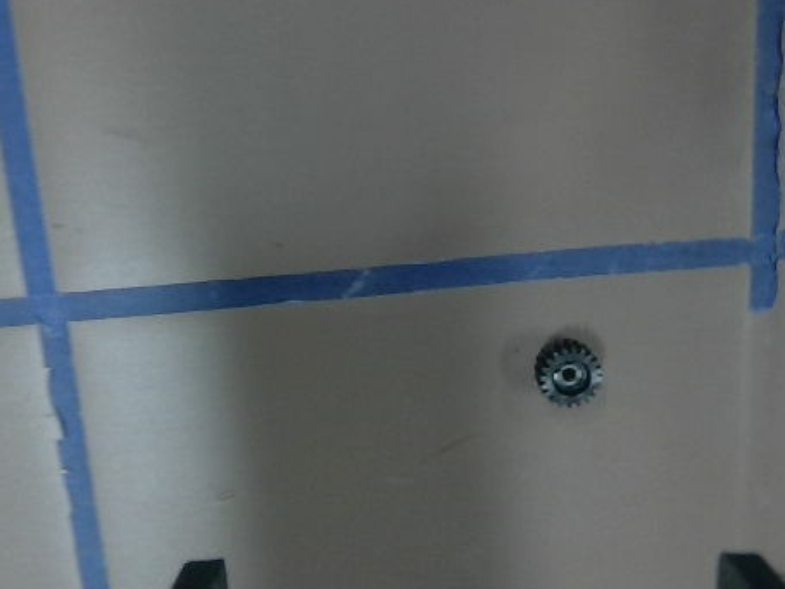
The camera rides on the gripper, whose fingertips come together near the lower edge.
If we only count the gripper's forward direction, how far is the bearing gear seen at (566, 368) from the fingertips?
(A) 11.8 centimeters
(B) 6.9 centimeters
(A) 11.8 centimeters
